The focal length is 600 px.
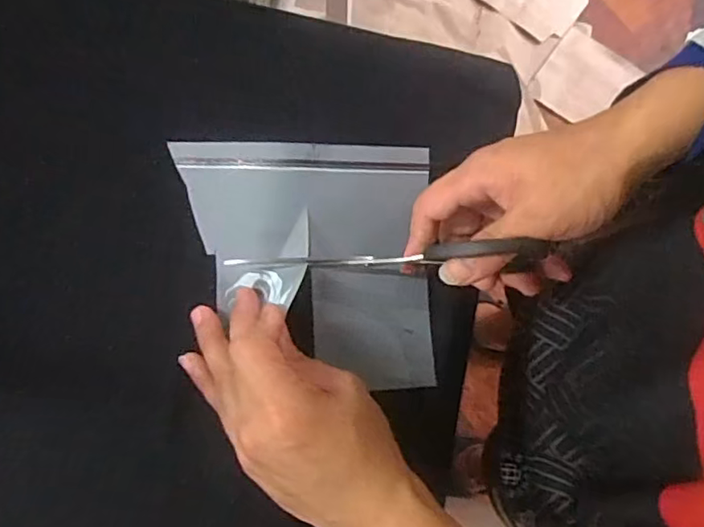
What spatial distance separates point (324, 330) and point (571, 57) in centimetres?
131.8

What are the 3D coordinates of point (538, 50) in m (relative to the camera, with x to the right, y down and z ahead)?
(0.452, -0.516, 1.438)

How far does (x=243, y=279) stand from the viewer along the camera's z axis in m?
0.372

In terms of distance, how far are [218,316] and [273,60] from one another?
0.186 meters

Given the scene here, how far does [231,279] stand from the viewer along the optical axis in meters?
0.372

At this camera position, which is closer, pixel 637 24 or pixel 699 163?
pixel 699 163

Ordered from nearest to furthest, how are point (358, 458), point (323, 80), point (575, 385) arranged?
point (358, 458) → point (575, 385) → point (323, 80)

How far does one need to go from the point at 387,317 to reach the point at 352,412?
0.295ft

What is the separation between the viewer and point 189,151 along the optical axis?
1.233 feet

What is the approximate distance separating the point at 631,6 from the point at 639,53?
5.16 inches

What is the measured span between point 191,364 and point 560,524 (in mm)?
269

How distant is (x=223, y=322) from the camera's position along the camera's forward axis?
0.365 meters

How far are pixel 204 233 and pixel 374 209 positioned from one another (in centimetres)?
10.9

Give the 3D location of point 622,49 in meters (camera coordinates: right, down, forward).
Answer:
(0.668, -0.529, 1.471)

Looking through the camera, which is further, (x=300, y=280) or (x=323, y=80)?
(x=323, y=80)

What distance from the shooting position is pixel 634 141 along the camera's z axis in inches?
11.71

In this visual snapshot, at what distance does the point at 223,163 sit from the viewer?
36.8 cm

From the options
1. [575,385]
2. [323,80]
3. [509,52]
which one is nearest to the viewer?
[575,385]

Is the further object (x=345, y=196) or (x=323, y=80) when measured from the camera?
(x=323, y=80)

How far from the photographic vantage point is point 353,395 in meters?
0.315

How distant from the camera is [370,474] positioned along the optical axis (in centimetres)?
29.6

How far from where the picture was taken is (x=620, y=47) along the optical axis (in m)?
1.467

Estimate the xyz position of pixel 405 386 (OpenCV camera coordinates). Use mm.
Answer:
(33, 77, 372)
